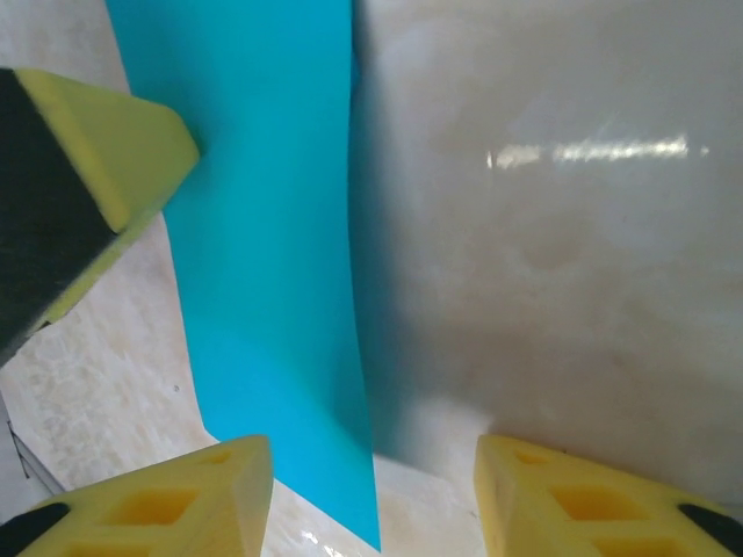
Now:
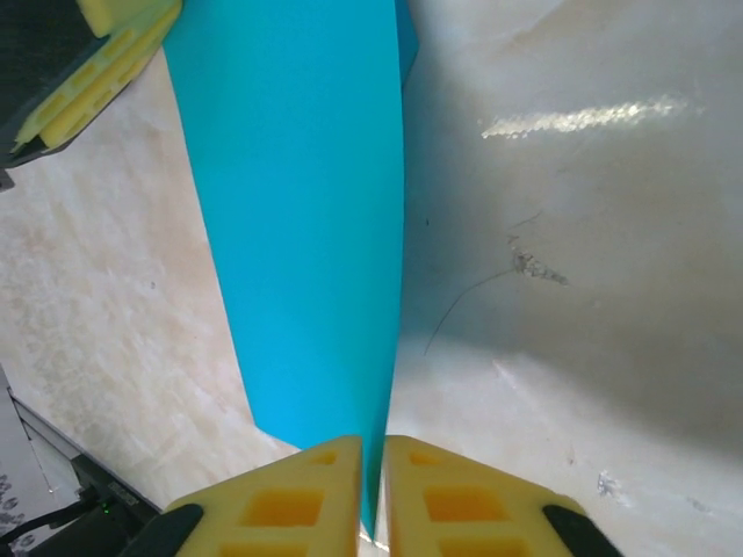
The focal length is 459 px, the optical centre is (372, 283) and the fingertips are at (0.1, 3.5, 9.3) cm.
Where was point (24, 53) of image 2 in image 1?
[41, 261]
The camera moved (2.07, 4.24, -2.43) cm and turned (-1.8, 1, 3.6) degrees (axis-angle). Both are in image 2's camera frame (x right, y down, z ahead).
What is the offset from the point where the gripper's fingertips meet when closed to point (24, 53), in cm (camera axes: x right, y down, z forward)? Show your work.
Same point in image 1: (41, 261)
Lens distortion: small
Corrected for the turn = (41, 261) rotated by (1.8, -1, -3.6) degrees = (27, 268)
Parallax in y = 268 - 53 = 215 px
Pixels from centre = 268 - 283 = -15 px
Depth = (focal length * move down - pixels from centre * move ahead) / parallax = (459 * 4.24 - (-15) * (-2.43)) / 215 = (1946.16 - 36.45) / 215 = 1909.71 / 215 = 8.9 cm
Right of the camera = (x - centre x) * depth / focal length = (24 - 372) * 8.9 / 459 = -6.7 cm
Down from the camera = (y - centre y) * depth / focal length = (53 - 283) * 8.9 / 459 = -4.5 cm
From the fingertips = (right, down, depth) - fingertips = (-6.7, -4.5, 8.9) - (0.1, 3.5, 9.3) = (-6.8, -8.0, -0.4) cm
Between the fingers? no
